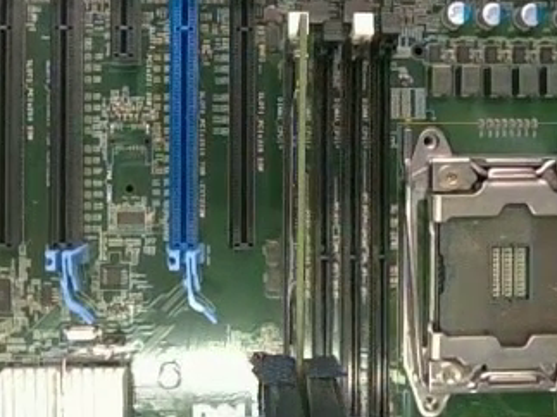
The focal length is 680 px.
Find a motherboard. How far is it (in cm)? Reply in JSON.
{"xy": [366, 116], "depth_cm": 24.4}
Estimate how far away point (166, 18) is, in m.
0.242
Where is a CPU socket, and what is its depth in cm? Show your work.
Location: (513, 305)
Edges: (509, 158), (517, 390)
Apparent span = sqrt((517 - 509)**2 + (390 - 158)**2) = 232 px
Actual span ~ 8.3 cm
Depth = focal length * actual span / apparent span = 680 * 8.3 / 232 = 24.3 cm
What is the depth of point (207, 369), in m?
0.242
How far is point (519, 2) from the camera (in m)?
0.247
